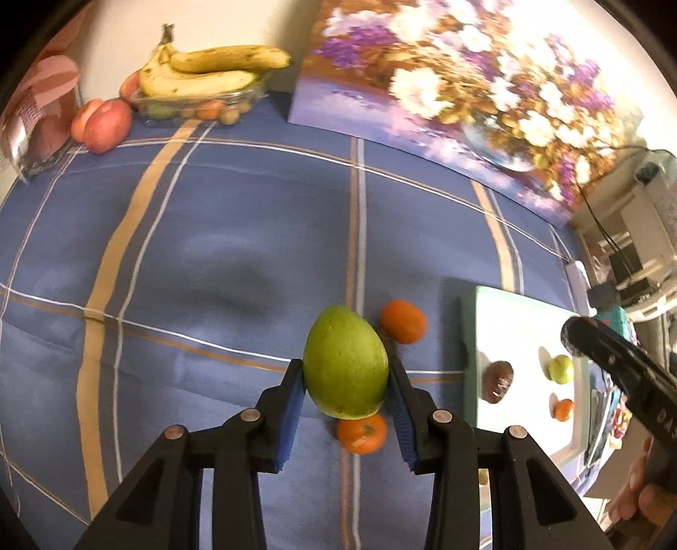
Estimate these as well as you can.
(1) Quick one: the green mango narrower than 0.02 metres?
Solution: Nope
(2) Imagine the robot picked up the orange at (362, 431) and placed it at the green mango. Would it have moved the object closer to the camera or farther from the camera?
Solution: closer
